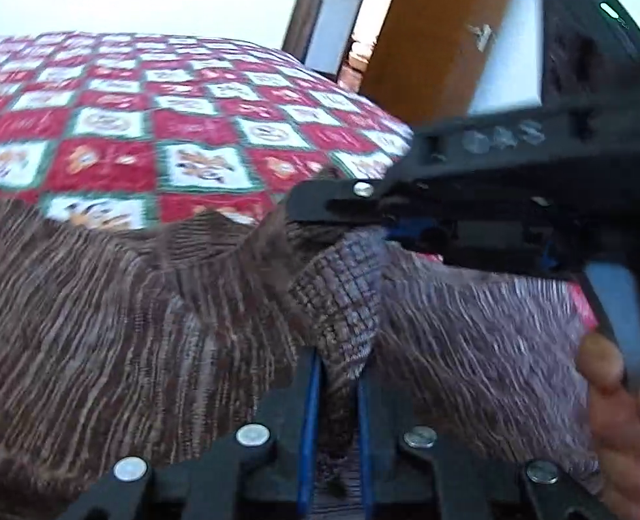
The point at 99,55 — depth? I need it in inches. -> Around 25.2 inches.
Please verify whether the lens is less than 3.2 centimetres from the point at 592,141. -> No.
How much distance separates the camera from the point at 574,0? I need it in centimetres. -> Around 9.9 centimetres.
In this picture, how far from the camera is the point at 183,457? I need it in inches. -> Around 5.3 inches.
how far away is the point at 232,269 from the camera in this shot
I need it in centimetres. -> Around 21.5 centimetres.
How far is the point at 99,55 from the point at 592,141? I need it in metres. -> Around 0.851 metres.
